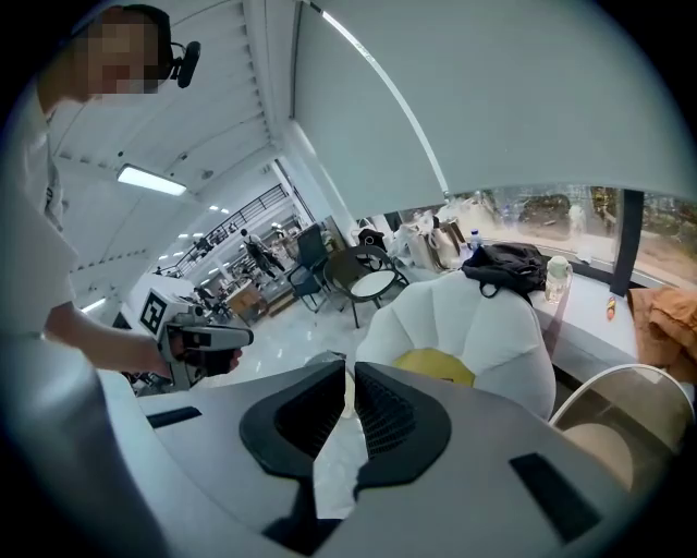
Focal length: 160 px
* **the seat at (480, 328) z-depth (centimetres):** 48
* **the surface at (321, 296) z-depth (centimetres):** 247
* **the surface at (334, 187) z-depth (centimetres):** 216
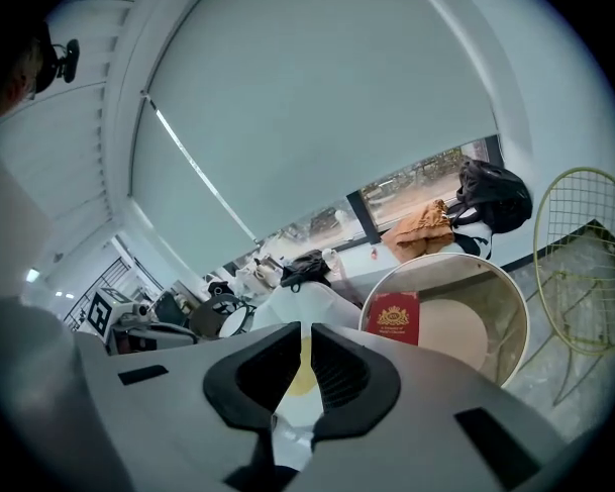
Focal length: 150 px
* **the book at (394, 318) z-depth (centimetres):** 45
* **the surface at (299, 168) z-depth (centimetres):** 80
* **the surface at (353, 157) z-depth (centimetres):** 69
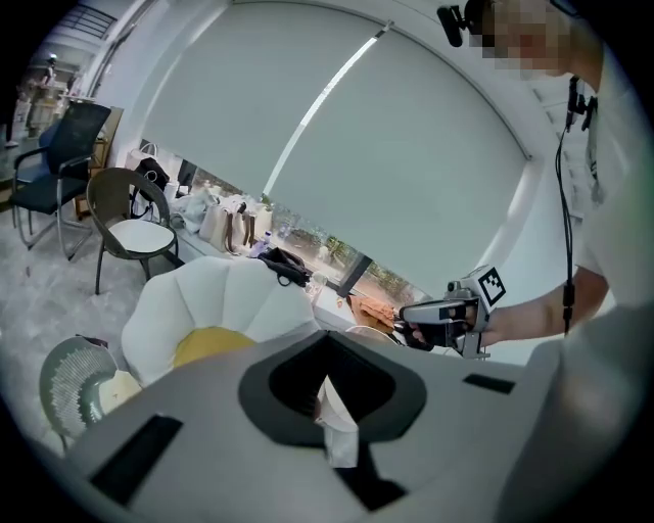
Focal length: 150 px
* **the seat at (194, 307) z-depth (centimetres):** 54
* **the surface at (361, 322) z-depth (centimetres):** 102
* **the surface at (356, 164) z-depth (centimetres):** 84
